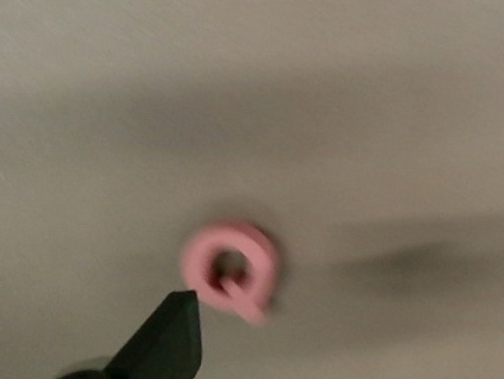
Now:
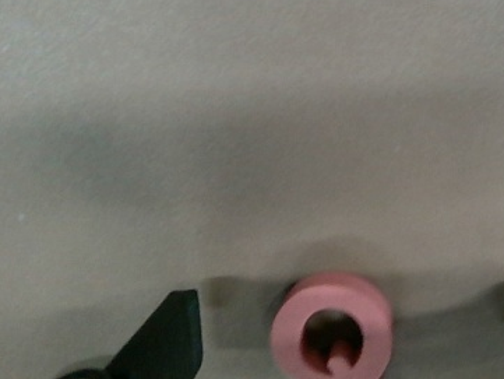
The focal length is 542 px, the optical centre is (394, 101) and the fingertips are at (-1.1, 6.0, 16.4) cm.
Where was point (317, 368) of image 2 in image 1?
[218, 290]
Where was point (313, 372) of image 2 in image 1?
[214, 293]
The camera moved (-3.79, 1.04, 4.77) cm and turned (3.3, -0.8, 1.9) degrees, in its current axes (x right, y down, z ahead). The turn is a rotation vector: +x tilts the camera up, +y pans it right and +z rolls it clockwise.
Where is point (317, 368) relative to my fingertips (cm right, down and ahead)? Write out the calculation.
Same point in image 1: (218, 290)
Lens distortion: small
Without the rotation = (218, 290) rotated by (-3.3, 0.8, -1.9) degrees = (229, 331)
Shift in x = 229 − 317 = -88 px
Pixels from centre = 229 − 394 = -165 px
Depth = (focal length × move right − pixels from centre × move ahead) ÷ shift = (542 × (-3.79) − (-165) × 4.77) ÷ (-88) = (-2054.18 − (-787.05)) ÷ (-88) = -1267.13 ÷ (-88) = 14.4 cm
Right of the camera = (x − centre x) × depth ÷ focal length = (317 − 394) × 14.4 ÷ 542 = -2.0 cm
Down from the camera = (y − centre y) × depth ÷ focal length = (368 − 101) × 14.4 ÷ 542 = 7.1 cm
Offset = (right, down, depth) − fingertips = (-2.0, 7.1, 14.4) − (-1.1, 6.0, 16.4) = (-0.9, 1.1, -2.0) cm
Between the fingers? yes
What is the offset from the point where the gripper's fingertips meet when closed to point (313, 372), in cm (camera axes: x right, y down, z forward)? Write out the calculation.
Same point in image 1: (214, 293)
Lens distortion: small
Without the rotation = (214, 293) rotated by (-3.3, 0.8, -1.9) degrees = (225, 334)
Shift in x = 225 − 313 = -88 px
Pixels from centre = 225 − 394 = -169 px
Depth = (focal length × move right − pixels from centre × move ahead) ÷ shift = (542 × (-3.79) − (-169) × 4.77) ÷ (-88) = (-2054.18 − (-806.13)) ÷ (-88) = -1248.05 ÷ (-88) = 14.2 cm
Right of the camera = (x − centre x) × depth ÷ focal length = (313 − 394) × 14.2 ÷ 542 = -2.1 cm
Down from the camera = (y − centre y) × depth ÷ focal length = (372 − 101) × 14.2 ÷ 542 = 7.1 cm
Offset = (right, down, depth) − fingertips = (-2.1, 7.1, 14.2) − (-1.1, 6.0, 16.4) = (-1.0, 1.1, -2.2) cm
Between the fingers? yes
